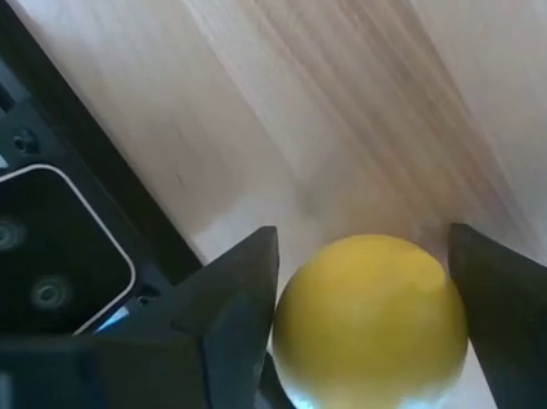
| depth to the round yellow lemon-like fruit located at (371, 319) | 3 inches |
